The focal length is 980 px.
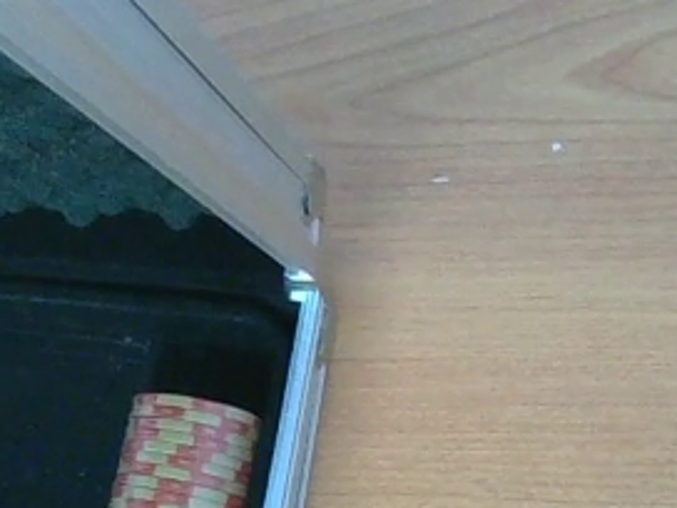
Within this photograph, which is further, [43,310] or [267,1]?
[267,1]

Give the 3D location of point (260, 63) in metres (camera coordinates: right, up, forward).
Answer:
(-0.030, 0.069, 0.365)

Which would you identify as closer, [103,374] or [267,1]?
[103,374]

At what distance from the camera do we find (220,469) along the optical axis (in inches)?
10.43

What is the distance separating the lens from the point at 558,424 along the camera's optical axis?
11.46 inches

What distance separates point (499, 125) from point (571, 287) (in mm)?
60

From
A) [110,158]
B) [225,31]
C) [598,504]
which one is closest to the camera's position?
[110,158]

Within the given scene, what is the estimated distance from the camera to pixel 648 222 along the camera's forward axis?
31.0 centimetres

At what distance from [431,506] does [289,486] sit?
46mm

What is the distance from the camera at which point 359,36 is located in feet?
1.178

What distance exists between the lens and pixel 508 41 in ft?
1.130

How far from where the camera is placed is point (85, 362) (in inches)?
12.72

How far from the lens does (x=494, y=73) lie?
0.341m

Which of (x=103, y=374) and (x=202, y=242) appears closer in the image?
(x=202, y=242)

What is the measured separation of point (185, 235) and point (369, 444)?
0.278 ft

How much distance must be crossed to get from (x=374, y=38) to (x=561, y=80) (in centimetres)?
6.6

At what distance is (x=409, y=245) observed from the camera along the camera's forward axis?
32.3 cm

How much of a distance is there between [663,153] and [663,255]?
0.033 m

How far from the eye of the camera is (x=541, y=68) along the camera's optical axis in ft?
1.109

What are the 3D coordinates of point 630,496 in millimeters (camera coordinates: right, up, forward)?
(79, -67, 279)

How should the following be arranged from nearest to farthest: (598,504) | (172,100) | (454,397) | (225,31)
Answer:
(172,100)
(598,504)
(454,397)
(225,31)

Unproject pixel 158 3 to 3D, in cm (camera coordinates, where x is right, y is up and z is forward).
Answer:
(-3.3, 4.6, 18.0)

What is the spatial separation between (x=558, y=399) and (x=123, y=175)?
0.140 meters
